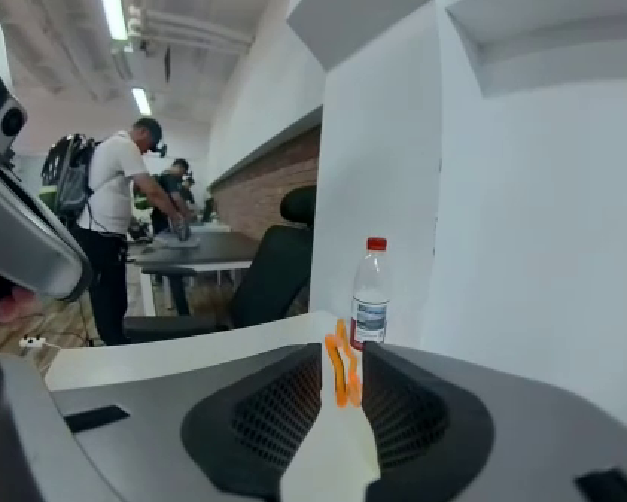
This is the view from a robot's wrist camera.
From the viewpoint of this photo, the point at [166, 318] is 0.510 meters away.
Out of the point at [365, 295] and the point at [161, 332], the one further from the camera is the point at [161, 332].
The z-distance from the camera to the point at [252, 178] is 1.797 meters.
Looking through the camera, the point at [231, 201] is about 2.532 meters away.
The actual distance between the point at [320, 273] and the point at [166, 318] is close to 0.413 meters.
